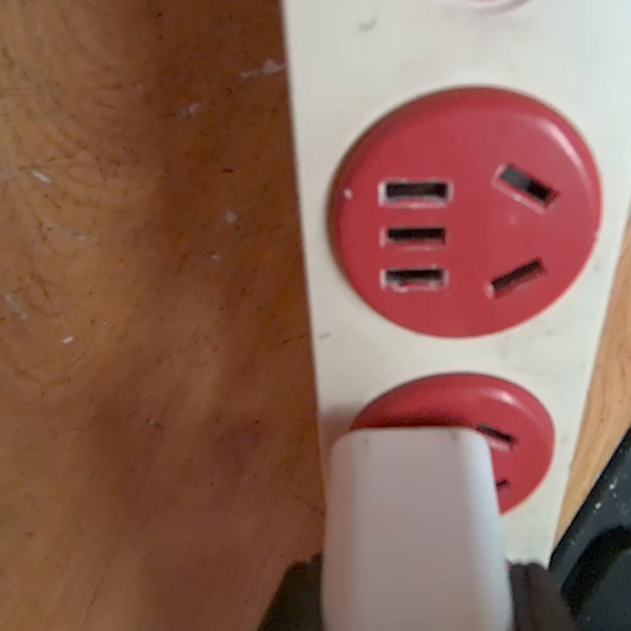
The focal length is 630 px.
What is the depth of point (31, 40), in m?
0.114
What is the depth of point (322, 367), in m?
0.092
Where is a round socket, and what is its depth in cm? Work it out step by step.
Position in the image: (466, 194)
Edges: (331, 212), (600, 212)
Size in the image = 600 - 331 = 269 px
Real size: about 3.4 cm
Depth = focal length * real size / size in the image = 630 * 3.4 / 269 = 8.0 cm
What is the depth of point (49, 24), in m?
0.114
